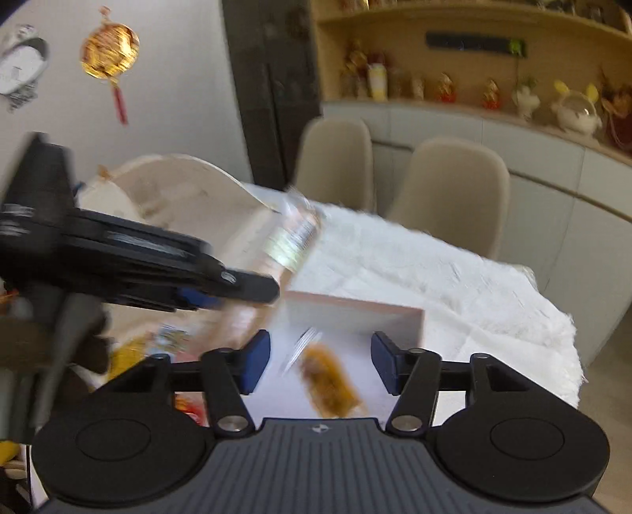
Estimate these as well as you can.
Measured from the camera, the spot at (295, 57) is 1.351 meters away.
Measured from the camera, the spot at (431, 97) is 1.162 meters away.
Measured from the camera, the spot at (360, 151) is 1.238 meters away.
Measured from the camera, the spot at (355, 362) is 0.375 meters away.
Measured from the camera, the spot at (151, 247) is 0.148 meters away.
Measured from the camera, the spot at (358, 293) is 0.482 meters away.
